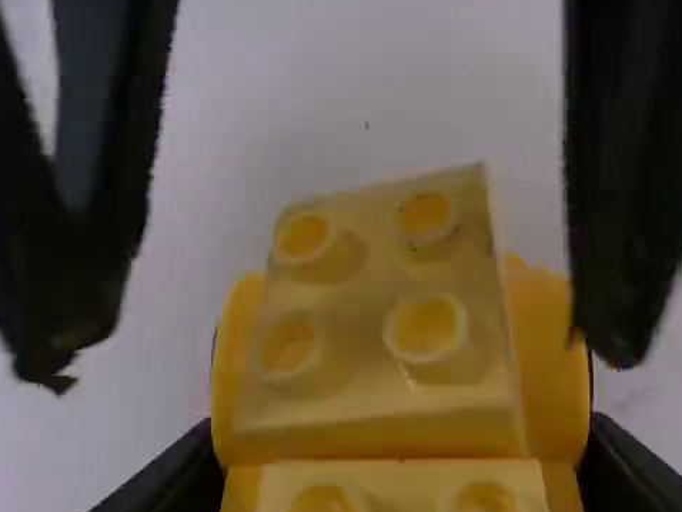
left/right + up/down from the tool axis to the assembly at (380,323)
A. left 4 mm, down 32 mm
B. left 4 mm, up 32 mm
B

